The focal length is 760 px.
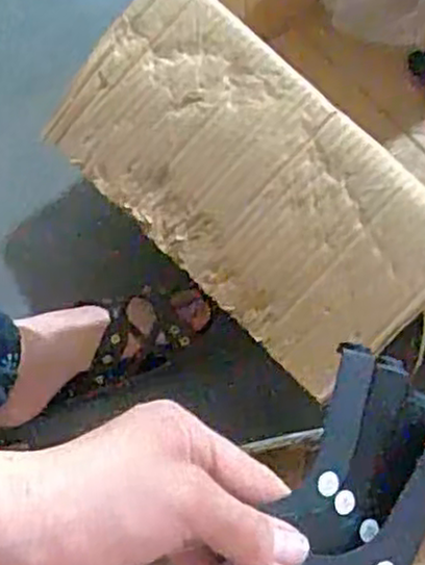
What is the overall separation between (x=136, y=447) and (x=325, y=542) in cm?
10.2

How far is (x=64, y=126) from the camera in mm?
590

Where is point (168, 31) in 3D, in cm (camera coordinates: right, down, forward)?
(-3.3, -18.9, 57.1)

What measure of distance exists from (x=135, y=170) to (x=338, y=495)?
32.6 cm

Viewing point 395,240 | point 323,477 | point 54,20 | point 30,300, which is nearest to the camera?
point 323,477

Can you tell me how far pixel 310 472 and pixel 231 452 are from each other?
42 mm

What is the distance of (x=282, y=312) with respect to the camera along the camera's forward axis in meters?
0.56

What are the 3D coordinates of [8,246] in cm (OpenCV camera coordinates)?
(-22.1, -3.9, 82.0)

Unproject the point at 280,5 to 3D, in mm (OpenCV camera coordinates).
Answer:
(72, -292, 800)

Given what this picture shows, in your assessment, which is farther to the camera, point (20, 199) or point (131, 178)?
point (20, 199)

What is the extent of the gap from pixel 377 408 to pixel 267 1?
55.7 centimetres

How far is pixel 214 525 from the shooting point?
275 mm

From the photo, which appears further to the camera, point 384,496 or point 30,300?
point 30,300

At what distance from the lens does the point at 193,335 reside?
705mm

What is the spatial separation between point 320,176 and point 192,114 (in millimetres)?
107

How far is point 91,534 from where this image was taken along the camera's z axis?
25.9 cm

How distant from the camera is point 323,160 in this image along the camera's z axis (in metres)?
0.55

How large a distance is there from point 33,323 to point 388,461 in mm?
418

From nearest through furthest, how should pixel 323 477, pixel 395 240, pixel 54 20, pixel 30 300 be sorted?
1. pixel 323 477
2. pixel 395 240
3. pixel 30 300
4. pixel 54 20

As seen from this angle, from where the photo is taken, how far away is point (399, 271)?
545 mm

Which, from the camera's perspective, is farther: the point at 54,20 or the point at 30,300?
the point at 54,20

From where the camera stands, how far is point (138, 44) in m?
0.58

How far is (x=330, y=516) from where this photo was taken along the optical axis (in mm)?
332
